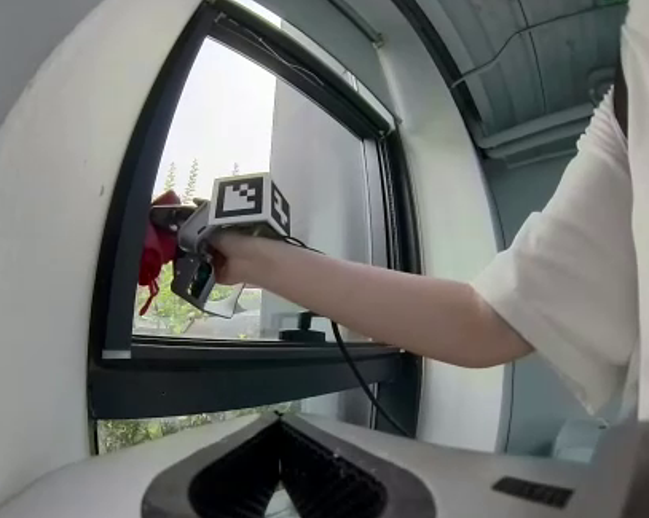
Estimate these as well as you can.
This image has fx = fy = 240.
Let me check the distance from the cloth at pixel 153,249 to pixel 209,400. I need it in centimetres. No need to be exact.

distance from the cloth at pixel 153,249 to pixel 209,400 is roughly 22cm

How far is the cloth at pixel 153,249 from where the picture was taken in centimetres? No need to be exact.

From the viewpoint of this photo, the cloth at pixel 153,249 is 26cm away.

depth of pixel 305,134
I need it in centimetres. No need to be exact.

The scene depth at pixel 305,134 is 71cm.

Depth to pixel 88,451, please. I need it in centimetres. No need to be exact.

From where the picture was taken, pixel 88,451 is about 11cm away.

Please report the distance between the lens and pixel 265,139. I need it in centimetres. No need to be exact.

The camera sees pixel 265,139 at a depth of 57cm.

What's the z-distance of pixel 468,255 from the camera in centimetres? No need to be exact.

The distance between the lens and pixel 468,255 is 66cm.

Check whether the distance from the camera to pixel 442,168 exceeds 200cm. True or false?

False.

